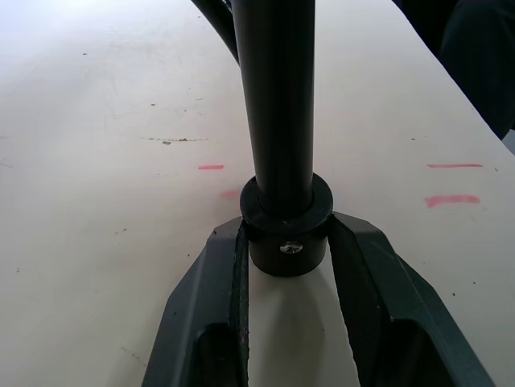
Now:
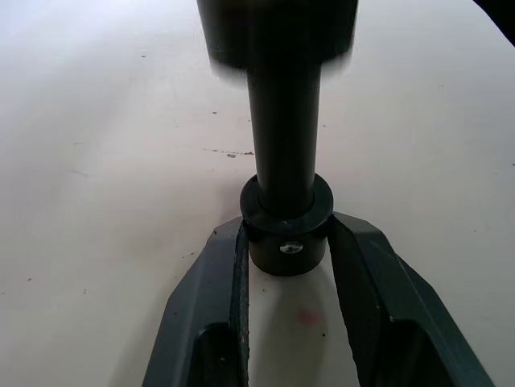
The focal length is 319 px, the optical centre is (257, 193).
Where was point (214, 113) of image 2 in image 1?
[152, 105]
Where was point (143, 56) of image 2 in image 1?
[84, 54]
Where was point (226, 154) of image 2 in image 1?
[162, 141]
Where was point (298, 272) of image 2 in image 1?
on the gripper
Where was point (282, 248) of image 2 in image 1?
on the gripper
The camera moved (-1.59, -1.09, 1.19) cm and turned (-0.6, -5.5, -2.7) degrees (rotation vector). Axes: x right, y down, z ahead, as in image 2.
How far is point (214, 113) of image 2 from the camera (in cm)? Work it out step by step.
In image 1: (152, 105)
Lens distortion: small
Corrected for the turn = (152, 105) rotated by (0.6, 5.5, 2.7) degrees = (189, 100)
Parallax in x = 189 - 214 = -25 px
Pixels from centre = 189 - 257 = -68 px
Depth = (focal length * move right - pixels from centre * move ahead) / parallax = (319 * (-1.59) - (-68) * 1.19) / (-25) = (-507.21 - (-80.92)) / (-25) = -426.29 / (-25) = 17.1 cm
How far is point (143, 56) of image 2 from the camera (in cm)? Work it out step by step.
In image 1: (84, 54)
Lens distortion: small
Corrected for the turn = (84, 54) rotated by (0.6, 5.5, 2.7) degrees = (127, 49)
Parallax in x = 127 - 143 = -16 px
Pixels from centre = 127 - 257 = -130 px
Depth = (focal length * move right - pixels from centre * move ahead) / parallax = (319 * (-1.59) - (-130) * 1.19) / (-16) = (-507.21 - (-154.7)) / (-16) = -352.51 / (-16) = 22.0 cm
